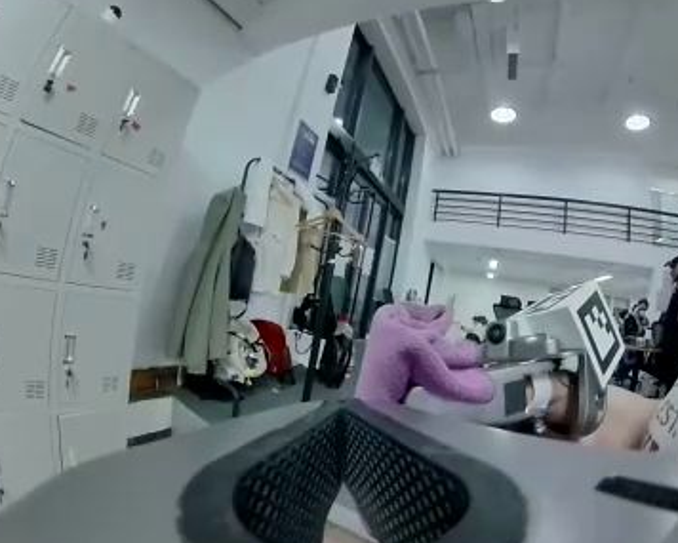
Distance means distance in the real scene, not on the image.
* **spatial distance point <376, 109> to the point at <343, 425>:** 511 cm
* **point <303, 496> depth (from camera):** 8 cm
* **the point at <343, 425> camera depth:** 10 cm
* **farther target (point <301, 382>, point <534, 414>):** Point <301, 382>
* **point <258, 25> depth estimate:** 152 cm
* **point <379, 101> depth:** 441 cm
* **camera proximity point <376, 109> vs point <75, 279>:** Point <75, 279>
